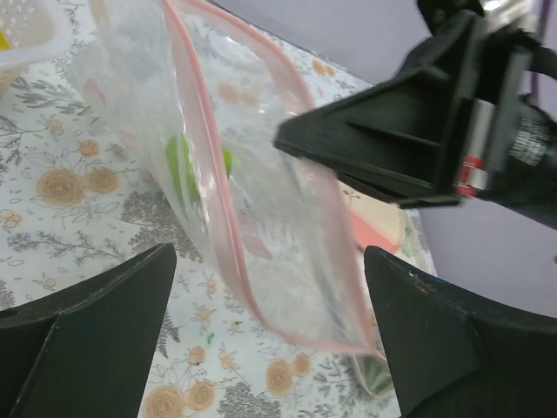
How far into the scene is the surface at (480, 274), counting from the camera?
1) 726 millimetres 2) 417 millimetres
1)
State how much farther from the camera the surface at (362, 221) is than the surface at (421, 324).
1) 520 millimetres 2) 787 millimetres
1)
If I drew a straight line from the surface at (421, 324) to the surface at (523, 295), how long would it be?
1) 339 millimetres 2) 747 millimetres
2)
